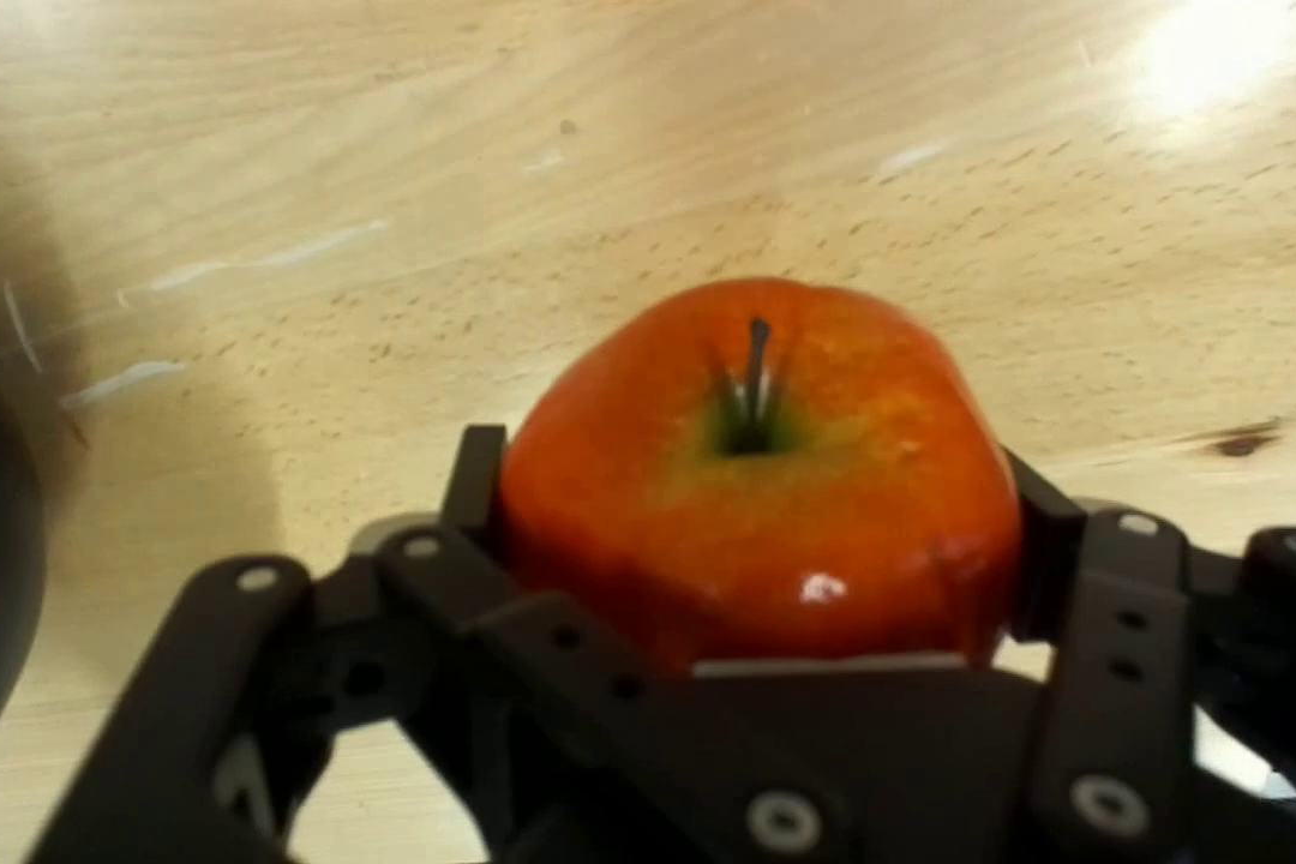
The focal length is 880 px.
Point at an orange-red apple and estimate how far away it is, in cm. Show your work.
Pixel: (754, 479)
Opposite edges: (500, 475), (1009, 466)
Size in pixels = sqrt((1009 - 500)^2 + (475 - 466)^2) = 509 px
Physical size: about 7.3 cm
Depth = focal length * physical size / size in pixels = 880 * 7.3 / 509 = 12.6 cm
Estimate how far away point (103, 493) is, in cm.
28.5
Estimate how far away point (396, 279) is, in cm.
23.4
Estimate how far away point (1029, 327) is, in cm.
21.9
